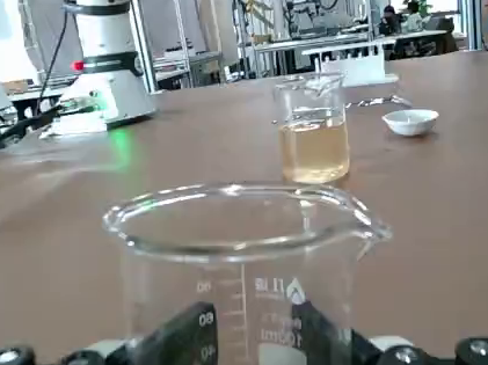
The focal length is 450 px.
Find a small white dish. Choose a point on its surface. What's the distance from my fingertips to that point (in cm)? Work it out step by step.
Where the fingertips would meet: at (259, 302), depth ≈ 15.6 cm
Small white dish: at (407, 121), depth ≈ 58.2 cm
Ahead = object depth - fingertip depth = 58.2 - 15.6 = 42.6 cm
Right of the fingertips ≈ 16.8 cm
Down from the fingertips ≈ -8.6 cm
Total distance = sqrt(ahead^2 + right^2 + down^2) = sqrt(42.6^2 + 16.8^2 + (-8.6)^2) = 46.6 cm
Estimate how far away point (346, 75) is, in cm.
108.6
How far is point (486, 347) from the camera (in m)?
0.098
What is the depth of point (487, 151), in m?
0.469
